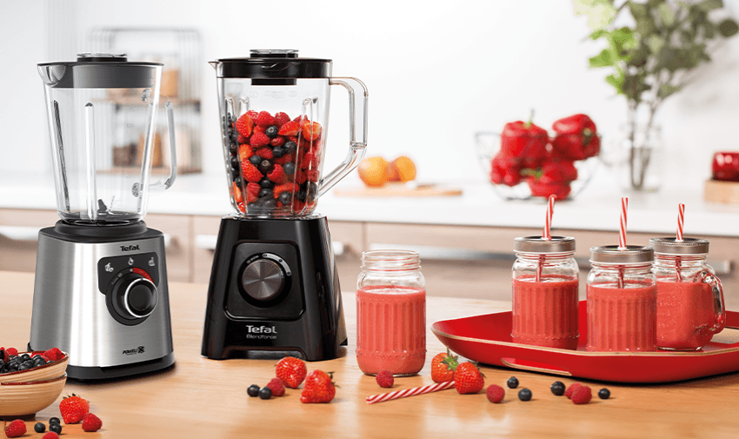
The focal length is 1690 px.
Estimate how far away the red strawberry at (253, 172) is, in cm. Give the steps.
Edge pixels: (241, 161), (260, 180)
Real span ≈ 3.3 cm
Span in pixels = √((260 - 241)² + (180 - 161)²) = 27 px
Distance = focal length · real span / span in pixels = 1690 · 3.3 / 27 = 206.6 cm
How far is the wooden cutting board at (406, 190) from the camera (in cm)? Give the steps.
Edge pixels: (334, 190), (461, 189)
Real span ≈ 29.0 cm
Span in pixels = √((461 - 334)² + (190 - 189)²) = 127 px
Distance = focal length · real span / span in pixels = 1690 · 29.0 / 127 = 385.9 cm
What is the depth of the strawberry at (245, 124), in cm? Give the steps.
Edge pixels: (246, 112), (246, 137)
Real span ≈ 3.2 cm
Span in pixels = 137 - 112 = 25 px
Distance = focal length · real span / span in pixels = 1690 · 3.2 / 25 = 216.3 cm
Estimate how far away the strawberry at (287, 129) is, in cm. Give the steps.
Edge pixels: (279, 129), (300, 128)
Real span ≈ 2.6 cm
Span in pixels = √((300 - 279)² + (129 - 128)²) = 21 px
Distance = focal length · real span / span in pixels = 1690 · 2.6 / 21 = 209.2 cm
